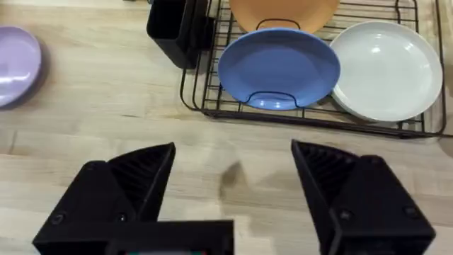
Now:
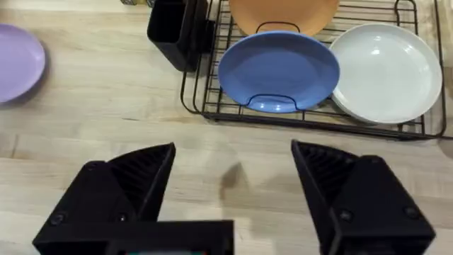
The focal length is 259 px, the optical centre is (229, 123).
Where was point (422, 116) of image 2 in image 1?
[422, 114]
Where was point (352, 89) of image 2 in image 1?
[352, 87]
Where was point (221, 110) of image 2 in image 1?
[221, 108]
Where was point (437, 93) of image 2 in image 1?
[437, 91]
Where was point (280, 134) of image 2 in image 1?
[280, 131]
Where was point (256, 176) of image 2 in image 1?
[256, 173]
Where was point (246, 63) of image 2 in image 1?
[246, 60]
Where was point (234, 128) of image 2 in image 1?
[234, 125]
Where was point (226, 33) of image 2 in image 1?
[226, 30]
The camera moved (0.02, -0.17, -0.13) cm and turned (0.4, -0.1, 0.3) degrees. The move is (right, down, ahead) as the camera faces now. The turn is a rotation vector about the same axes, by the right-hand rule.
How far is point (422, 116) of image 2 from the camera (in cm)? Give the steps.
Same point in image 1: (422, 114)
Lens distortion: small
Corrected for the turn = (422, 114) rotated by (-0.4, 0.1, -0.3) degrees = (423, 115)
Parallax in x = 423 - 422 = 1 px, too small to triangulate
Estimated depth ~ 44.0 cm
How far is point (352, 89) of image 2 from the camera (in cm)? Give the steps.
Same point in image 1: (352, 87)
Lens distortion: small
Corrected for the turn = (352, 87) rotated by (-0.4, 0.1, -0.3) degrees = (352, 88)
Parallax in y = 88 - 89 = -1 px, too small to triangulate
Estimated depth ~ 43.5 cm
